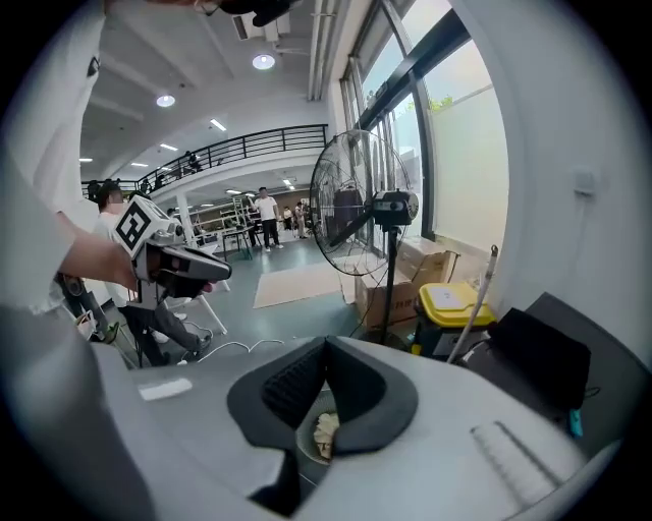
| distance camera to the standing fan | 0.67 m |
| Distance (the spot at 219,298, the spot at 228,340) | 0.90 m |
